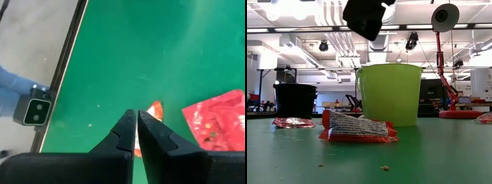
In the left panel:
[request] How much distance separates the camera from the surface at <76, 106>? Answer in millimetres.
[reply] about 289 millimetres
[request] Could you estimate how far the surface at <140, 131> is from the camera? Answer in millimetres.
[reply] about 93 millimetres
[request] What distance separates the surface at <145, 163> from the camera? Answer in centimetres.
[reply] about 8.6 centimetres
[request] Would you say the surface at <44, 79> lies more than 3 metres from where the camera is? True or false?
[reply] false
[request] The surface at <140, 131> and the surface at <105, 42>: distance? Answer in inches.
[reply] about 9.2 inches
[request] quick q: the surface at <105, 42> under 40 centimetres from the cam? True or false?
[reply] true
